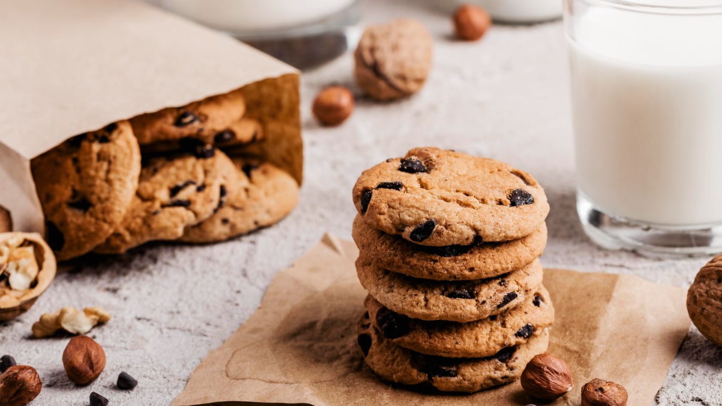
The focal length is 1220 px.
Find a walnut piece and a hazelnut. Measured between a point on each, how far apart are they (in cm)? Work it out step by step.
Walnut piece: pixel (70, 320), depth: about 40.5 cm
Hazelnut: pixel (83, 359), depth: about 37.9 cm
Difference across the image: about 1.4 cm
Depth difference = 40.5 - 37.9 = 2.6 cm
Total distance = sqrt(difference across the image^2 + depth difference^2) = sqrt(1.4^2 + 2.6^2) = 3.0 cm
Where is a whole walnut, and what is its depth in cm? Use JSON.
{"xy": [393, 59], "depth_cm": 56.1}
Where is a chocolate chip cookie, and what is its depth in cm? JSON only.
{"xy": [450, 198], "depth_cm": 36.2}
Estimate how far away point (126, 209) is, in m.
0.43
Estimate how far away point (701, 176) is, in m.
0.42
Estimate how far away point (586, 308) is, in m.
0.40
